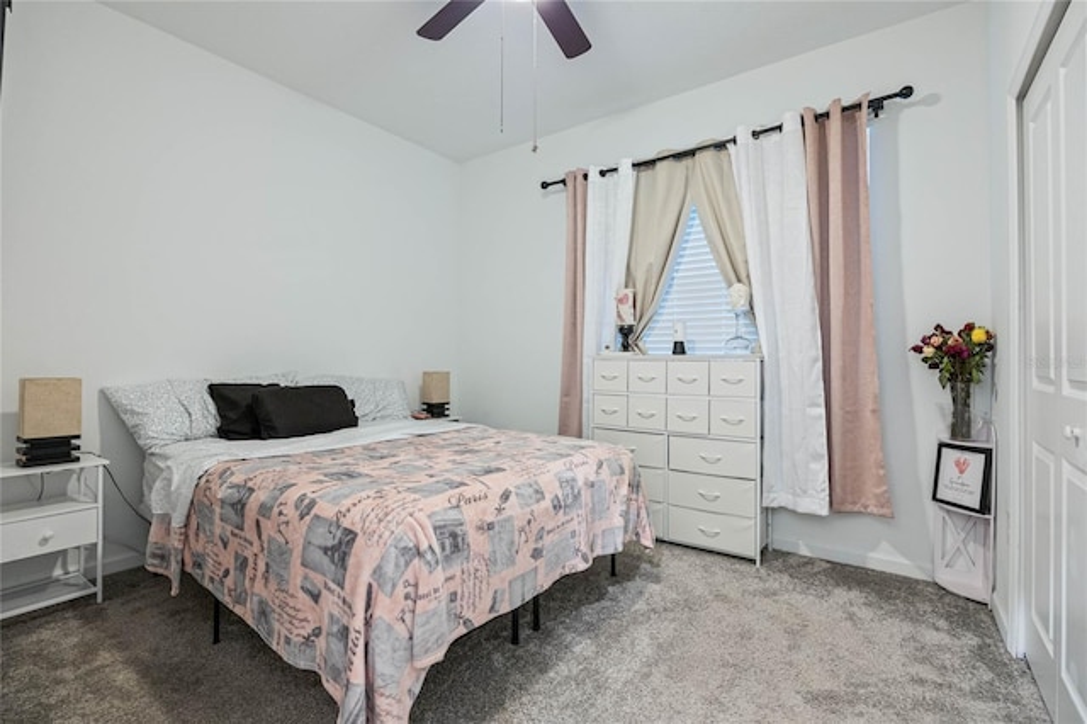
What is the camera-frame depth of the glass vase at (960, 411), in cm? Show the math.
Edge pixels: (960, 381), (960, 441)
Actual span parallel to the image plane: about 28.0 cm
Span in the image = 441 - 381 = 60 px
Focal length: about 510 px
Distance = focal length * actual span / span in the image = 510 * 28.0 / 60 = 238.0 cm
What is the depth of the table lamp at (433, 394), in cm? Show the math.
Edge pixels: (435, 371), (435, 418)
Actual span parallel to the image plane: about 37.2 cm
Span in the image = 418 - 371 = 47 px
Distance = focal length * actual span / span in the image = 510 * 37.2 / 47 = 403.7 cm
